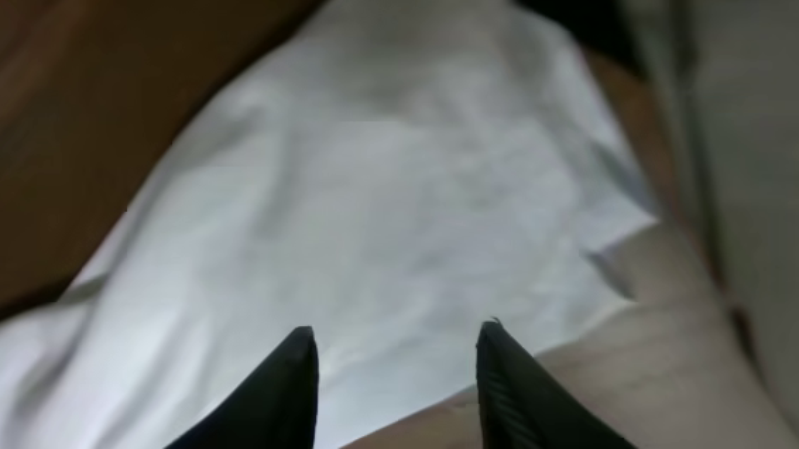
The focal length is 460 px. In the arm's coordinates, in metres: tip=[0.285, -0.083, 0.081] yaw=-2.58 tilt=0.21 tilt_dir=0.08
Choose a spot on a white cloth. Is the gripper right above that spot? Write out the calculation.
White cloth: at (380, 202)
Where the gripper would land: (439, 206)
Gap right in the image ≈ -0.024 m
Gap up in the image ≈ 0.000 m
Image right, in the arm's axes = (cos(yaw), sin(yaw)) = (cos(-2.58), sin(-2.58)) = (-0.846, -0.533)
Image up, in the arm's axes = (-sin(yaw), cos(yaw)) = (0.533, -0.846)
Move = gap right × image right + gap up × image up = -0.024 × (-0.846, -0.533) + 0.000 × (0.533, -0.846) = (0.020, 0.013) m
Goal = tip + move = (0.285, -0.083) + (0.020, 0.013) = (0.305, -0.070) m
Distance to move = √(0.020² + 0.013²) = 0.024 m
Lined up (within 0.02 m)? 0.024 ≥ 0.02, so no
